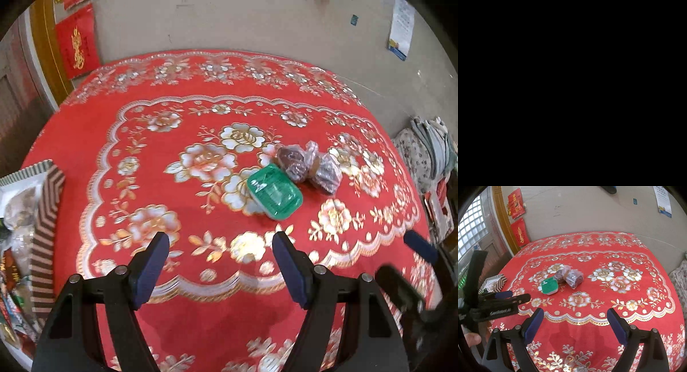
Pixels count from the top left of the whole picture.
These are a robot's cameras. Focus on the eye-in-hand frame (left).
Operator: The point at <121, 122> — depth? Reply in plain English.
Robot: It's about 222 mm away.
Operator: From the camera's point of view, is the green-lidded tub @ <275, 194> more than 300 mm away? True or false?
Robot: False
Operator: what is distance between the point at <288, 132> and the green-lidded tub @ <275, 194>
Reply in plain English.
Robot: Straight line: 125 mm.
